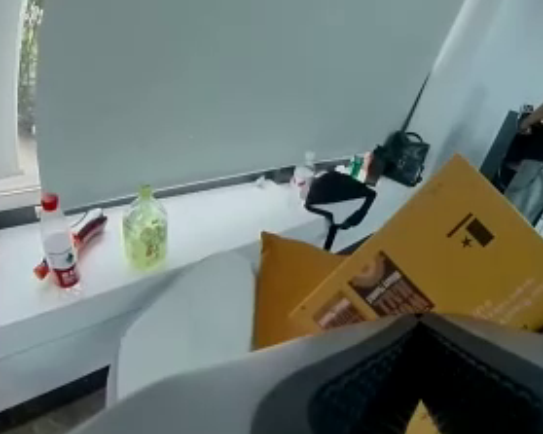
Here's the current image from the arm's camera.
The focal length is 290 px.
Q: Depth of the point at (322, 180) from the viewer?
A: From the viewpoint of this photo, the point at (322, 180) is 117.0 cm away.
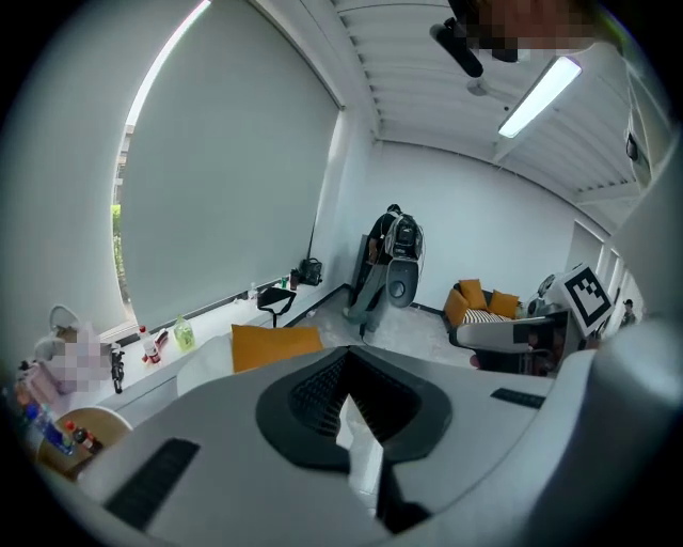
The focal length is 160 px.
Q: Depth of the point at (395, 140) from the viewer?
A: From the viewpoint of this photo, the point at (395, 140) is 203.7 cm away.
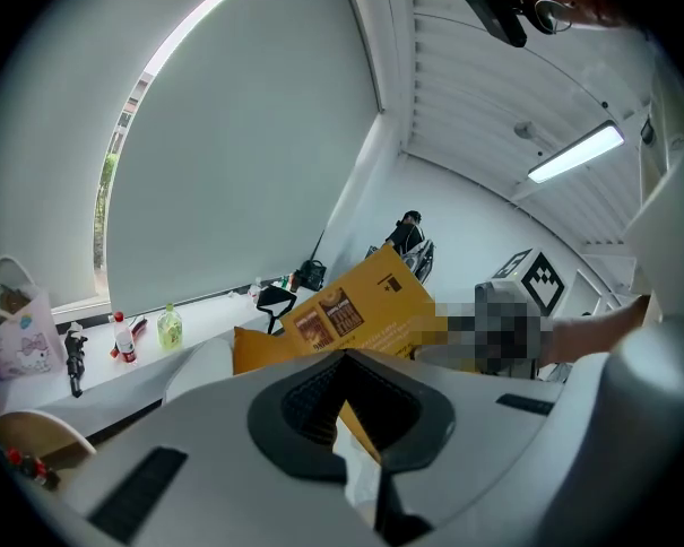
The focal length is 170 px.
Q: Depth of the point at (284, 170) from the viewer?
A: From the viewpoint of this photo, the point at (284, 170) is 84.9 cm away.
